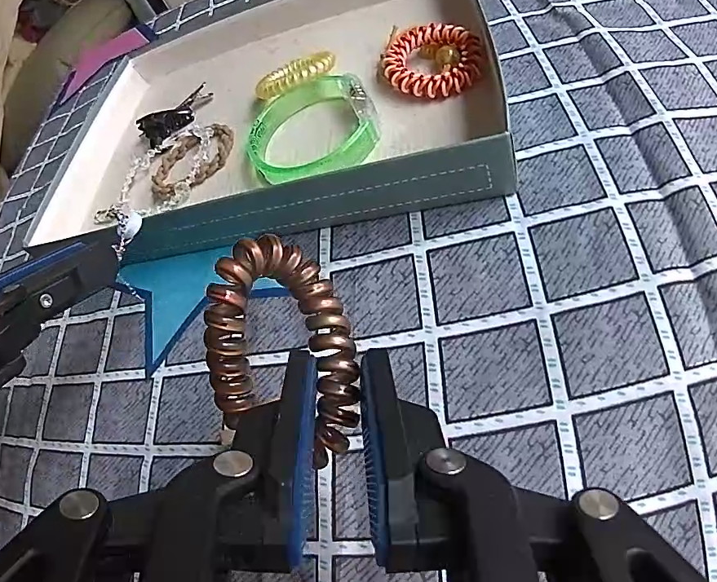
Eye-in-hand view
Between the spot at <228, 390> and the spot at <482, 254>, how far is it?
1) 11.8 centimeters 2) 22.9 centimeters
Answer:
1
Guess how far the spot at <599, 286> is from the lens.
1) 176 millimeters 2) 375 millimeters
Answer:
1
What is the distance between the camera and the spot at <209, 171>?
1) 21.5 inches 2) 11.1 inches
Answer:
2
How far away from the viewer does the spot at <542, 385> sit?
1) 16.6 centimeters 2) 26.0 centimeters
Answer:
1
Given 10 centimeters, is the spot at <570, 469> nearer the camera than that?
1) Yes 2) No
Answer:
2
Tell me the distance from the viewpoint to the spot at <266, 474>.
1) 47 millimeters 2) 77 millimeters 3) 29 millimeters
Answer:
2
